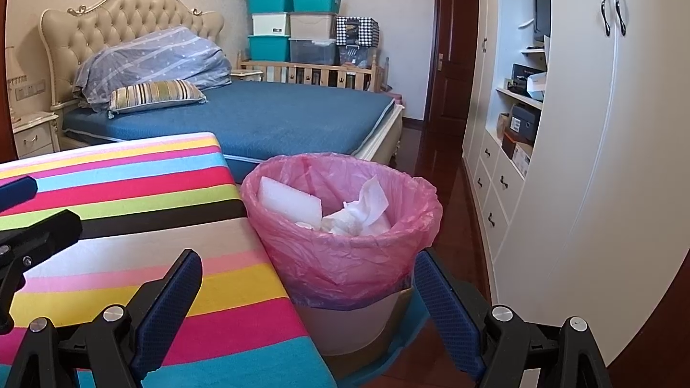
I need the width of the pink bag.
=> 19.3 cm
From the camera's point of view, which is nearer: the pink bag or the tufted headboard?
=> the pink bag
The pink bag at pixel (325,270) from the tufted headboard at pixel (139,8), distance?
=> 265.3 cm
